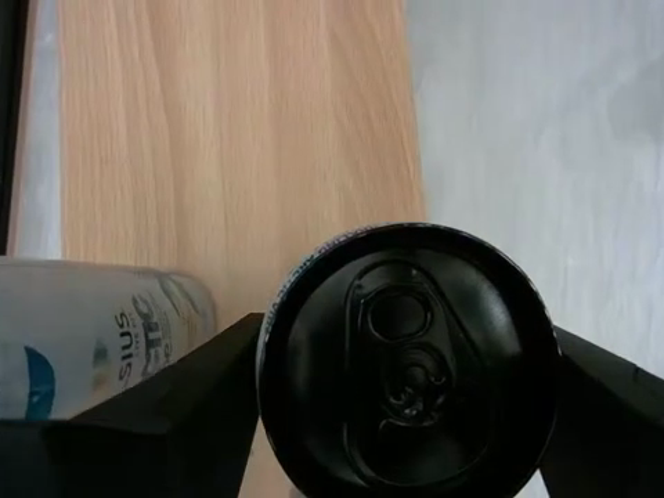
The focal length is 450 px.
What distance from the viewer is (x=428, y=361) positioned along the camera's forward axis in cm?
7.8

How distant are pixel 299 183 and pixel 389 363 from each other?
174 mm

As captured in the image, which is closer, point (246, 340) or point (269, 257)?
point (246, 340)

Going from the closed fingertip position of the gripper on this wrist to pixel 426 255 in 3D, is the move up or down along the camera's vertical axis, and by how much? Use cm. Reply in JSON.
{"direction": "up", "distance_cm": 1.9}

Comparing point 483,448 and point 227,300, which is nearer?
point 483,448

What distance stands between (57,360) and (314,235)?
15.4 centimetres

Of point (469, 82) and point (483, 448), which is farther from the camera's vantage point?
point (469, 82)

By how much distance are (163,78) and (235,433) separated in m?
0.220

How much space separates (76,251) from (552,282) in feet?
0.915

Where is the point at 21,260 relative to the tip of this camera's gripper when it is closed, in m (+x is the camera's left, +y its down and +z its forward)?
(0.091, -0.017, 0.005)

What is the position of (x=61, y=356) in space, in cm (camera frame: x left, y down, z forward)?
(6.0, 2.4, 9.9)

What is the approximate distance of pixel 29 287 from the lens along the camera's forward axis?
0.102 m

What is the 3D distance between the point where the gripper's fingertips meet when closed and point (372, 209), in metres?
0.137

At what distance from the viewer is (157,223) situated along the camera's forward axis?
23.8cm

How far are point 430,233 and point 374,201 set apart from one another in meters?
0.164

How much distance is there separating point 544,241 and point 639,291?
0.069 m

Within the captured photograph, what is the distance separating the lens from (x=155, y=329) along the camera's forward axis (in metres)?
0.152

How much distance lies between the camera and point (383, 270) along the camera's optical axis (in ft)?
0.263

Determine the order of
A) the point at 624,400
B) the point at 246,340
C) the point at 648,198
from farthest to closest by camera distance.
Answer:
the point at 648,198 > the point at 246,340 > the point at 624,400

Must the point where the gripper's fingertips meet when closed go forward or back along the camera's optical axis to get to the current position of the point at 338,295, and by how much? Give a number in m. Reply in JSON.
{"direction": "back", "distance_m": 0.029}

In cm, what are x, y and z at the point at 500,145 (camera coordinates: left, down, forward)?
(-10.9, -6.7, 29.0)

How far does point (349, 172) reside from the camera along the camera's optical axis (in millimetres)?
242

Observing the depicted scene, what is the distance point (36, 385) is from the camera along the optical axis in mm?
89

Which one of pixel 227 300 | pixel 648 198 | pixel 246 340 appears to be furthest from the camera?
pixel 648 198

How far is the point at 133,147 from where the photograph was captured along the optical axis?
0.793 feet

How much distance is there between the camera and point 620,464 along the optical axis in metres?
0.063

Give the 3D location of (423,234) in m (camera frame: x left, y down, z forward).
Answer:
(-0.016, -0.003, 0.078)
